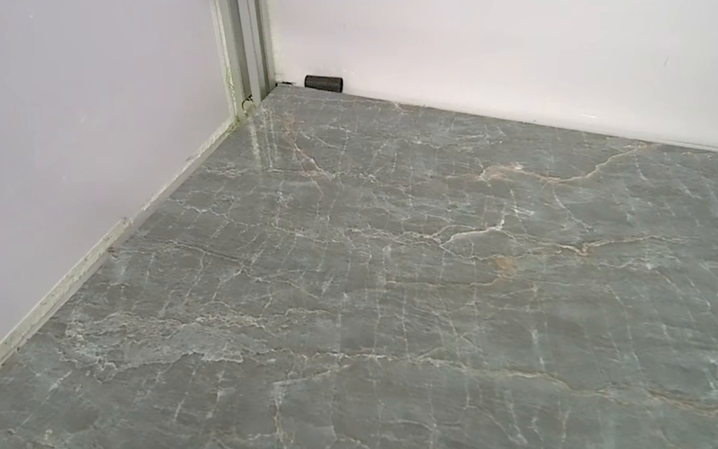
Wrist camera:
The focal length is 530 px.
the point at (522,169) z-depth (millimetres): 369
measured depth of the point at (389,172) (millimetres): 369
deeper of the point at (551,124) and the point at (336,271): point at (551,124)
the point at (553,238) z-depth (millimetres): 316
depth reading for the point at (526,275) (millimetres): 294
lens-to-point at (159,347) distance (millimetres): 262
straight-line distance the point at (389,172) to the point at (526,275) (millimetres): 120
